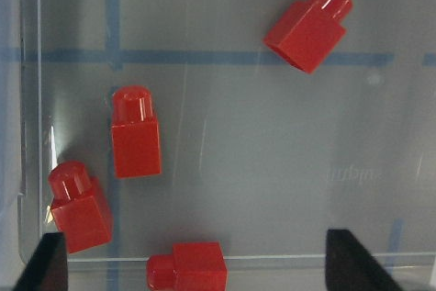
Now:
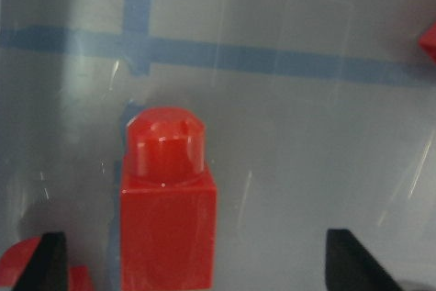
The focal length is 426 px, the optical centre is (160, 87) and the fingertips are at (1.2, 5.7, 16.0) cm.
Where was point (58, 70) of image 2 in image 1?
[73, 71]
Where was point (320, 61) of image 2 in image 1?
[210, 55]
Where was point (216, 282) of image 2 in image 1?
[163, 171]
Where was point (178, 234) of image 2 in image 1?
[141, 146]
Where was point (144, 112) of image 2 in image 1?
[120, 88]
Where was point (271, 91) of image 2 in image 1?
[186, 73]
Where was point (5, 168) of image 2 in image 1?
[48, 126]
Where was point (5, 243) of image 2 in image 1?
[51, 166]
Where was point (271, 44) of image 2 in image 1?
[183, 48]
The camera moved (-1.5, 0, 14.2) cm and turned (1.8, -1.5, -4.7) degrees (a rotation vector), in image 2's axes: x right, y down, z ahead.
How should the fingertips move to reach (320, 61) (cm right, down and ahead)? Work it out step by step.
Match in image 1: (210, 55)
Lens distortion: small
Corrected for the turn = (210, 55) rotated by (-1.8, 1.5, 4.7) degrees = (223, 73)
Shift in x = 223 − 320 = -97 px
Pixels from centre = 223 − 160 = 63 px
Depth = (focal length × move right − pixels from centre × move ahead) / shift = (426 × (-1.5) − 63 × 14.2) / (-97) = (-639 − 894.6) / (-97) = -1533.6 / (-97) = 15.8 cm
Right of the camera = (x − centre x) × depth / focal length = (320 − 160) × 15.8 / 426 = 5.9 cm
Down from the camera = (y − centre y) × depth / focal length = (61 − 87) × 15.8 / 426 = -1.0 cm
From the fingertips = (right, down, depth) − fingertips = (5.9, -1.0, 15.8) − (1.2, 5.7, 16.0) = (4.7, -6.7, -0.2) cm
Would the fingertips close on that exact spot? no
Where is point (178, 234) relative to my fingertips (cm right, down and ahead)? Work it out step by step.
Match in image 1: (141, 146)
Lens distortion: small
Corrected for the turn = (141, 146) rotated by (-1.8, 1.5, 4.7) degrees = (147, 158)
Shift in y = 158 − 234 = -76 px
Pixels from centre = 158 − 87 = 71 px
Depth = (focal length × move down − pixels from centre × move ahead) / shift = (426 × 0 − 71 × 14.2) / (-76) = (0 − 1008.2) / (-76) = -1008.2 / (-76) = 13.3 cm
Right of the camera = (x − centre x) × depth / focal length = (178 − 160) × 13.3 / 426 = 0.6 cm
Down from the camera = (y − centre y) × depth / focal length = (234 − 87) × 13.3 / 426 = 4.6 cm
From the fingertips = (right, down, depth) − fingertips = (0.6, 4.6, 13.3) − (1.2, 5.7, 16.0) = (-0.6, -1.1, -2.7) cm
Would the fingertips close on that exact spot? maybe
